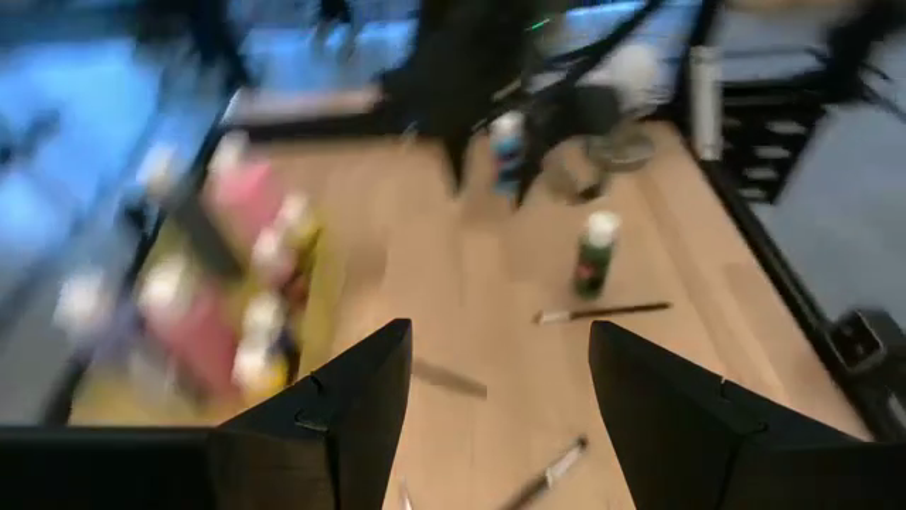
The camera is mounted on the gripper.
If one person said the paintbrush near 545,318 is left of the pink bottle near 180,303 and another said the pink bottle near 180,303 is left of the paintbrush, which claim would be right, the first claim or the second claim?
the second claim
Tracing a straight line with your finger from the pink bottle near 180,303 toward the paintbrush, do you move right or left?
right
